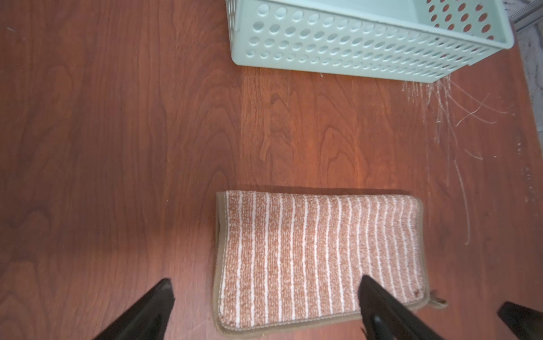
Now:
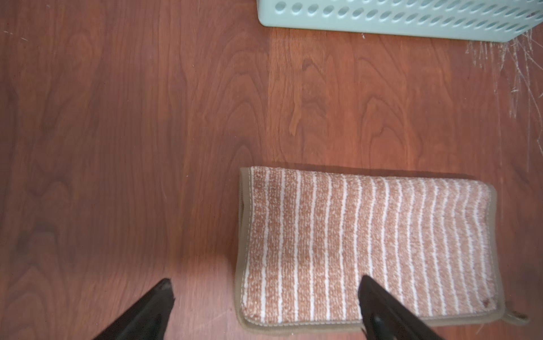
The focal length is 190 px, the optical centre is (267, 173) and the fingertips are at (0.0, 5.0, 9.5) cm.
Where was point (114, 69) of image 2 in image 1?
[94, 101]
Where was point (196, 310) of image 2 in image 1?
[177, 323]
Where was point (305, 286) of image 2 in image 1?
[273, 292]
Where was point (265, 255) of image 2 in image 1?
[239, 268]
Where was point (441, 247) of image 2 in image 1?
[383, 251]
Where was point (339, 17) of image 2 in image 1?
[301, 62]
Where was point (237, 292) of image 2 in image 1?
[215, 303]
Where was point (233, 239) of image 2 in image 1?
[211, 256]
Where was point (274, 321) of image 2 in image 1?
[247, 325]
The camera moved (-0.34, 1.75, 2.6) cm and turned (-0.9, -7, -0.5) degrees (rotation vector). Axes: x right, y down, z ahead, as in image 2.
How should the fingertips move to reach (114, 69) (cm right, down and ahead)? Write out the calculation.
In image 1: (94, 101)
Lens distortion: small
With the camera's turn undone = (94, 101) rotated by (0.9, 7, 0.5) degrees = (132, 103)
Shift in y = 103 - 69 = 34 px
Pixels from centre = 103 - 173 = -70 px
Depth = (focal length × move down - pixels from centre × move ahead) / shift = (190 × 1.75 - (-70) × 2.6) / 34 = (332.5 - (-182)) / 34 = 514.5 / 34 = 15.1 cm
Right of the camera ≈ -12.2 cm
Down from the camera ≈ -7.8 cm
Offset = (right, down, depth) - fingertips = (-12.2, -7.8, 15.1) - (0.0, 5.0, 9.5) = (-12.2, -12.8, 5.6) cm
Between the fingers? no
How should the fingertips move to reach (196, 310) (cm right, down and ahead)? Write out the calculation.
In image 1: (177, 323)
Lens distortion: small
With the camera's turn undone = (177, 323) rotated by (0.9, 7, 0.5) degrees = (204, 311)
Shift in x = 204 - 196 = 8 px, too small to triangulate
Depth ≈ 14.4 cm
Right of the camera ≈ -5.4 cm
Down from the camera ≈ 9.7 cm
Offset = (right, down, depth) - fingertips = (-5.4, 9.7, 14.4) - (0.0, 5.0, 9.5) = (-5.4, 4.7, 4.9) cm
Between the fingers? no
